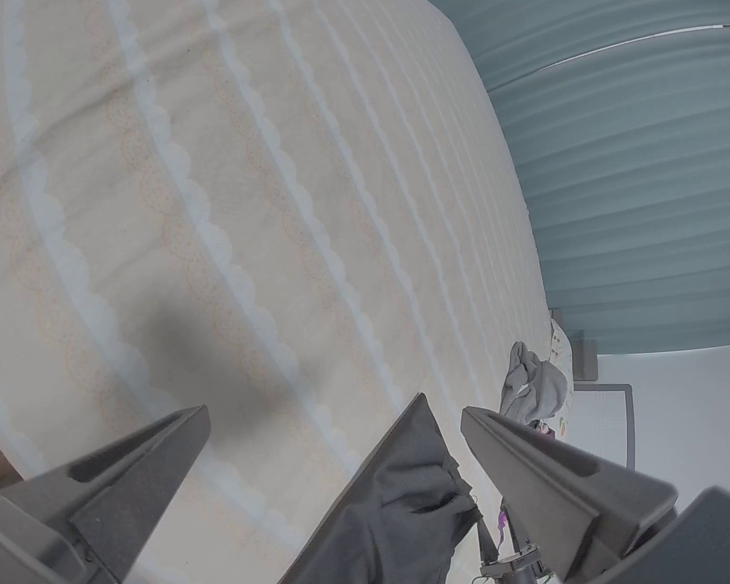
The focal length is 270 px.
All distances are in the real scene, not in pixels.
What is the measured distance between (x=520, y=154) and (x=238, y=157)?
1543 mm

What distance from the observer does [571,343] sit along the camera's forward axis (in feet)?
5.089

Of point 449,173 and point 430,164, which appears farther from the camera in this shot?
point 449,173

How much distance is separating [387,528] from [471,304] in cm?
32.3

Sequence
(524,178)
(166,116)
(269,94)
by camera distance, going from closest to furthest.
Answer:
(166,116) < (269,94) < (524,178)

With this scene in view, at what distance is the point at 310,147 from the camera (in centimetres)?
20.6

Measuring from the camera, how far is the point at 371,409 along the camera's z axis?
0.232 metres

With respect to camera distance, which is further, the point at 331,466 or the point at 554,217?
the point at 554,217

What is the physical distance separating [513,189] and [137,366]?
1098 millimetres

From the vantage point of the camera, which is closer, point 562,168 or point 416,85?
point 416,85

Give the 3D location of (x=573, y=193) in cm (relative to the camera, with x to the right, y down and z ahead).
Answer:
(109.0, -49.4, 118.7)

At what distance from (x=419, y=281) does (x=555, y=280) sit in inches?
62.29

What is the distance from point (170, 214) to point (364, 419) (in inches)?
8.27

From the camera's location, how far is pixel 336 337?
209 mm

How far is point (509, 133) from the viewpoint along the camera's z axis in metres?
1.216

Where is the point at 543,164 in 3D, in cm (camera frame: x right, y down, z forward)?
(93.3, -64.3, 120.3)

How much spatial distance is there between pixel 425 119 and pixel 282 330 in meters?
0.389

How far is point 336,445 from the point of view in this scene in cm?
19.9

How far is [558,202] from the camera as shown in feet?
4.128

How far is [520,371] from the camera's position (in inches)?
22.54

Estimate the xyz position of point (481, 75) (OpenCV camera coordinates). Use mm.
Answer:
(625, -1092, 1119)

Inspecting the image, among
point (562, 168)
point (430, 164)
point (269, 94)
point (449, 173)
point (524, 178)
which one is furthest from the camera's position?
point (524, 178)

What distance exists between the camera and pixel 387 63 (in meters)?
0.322
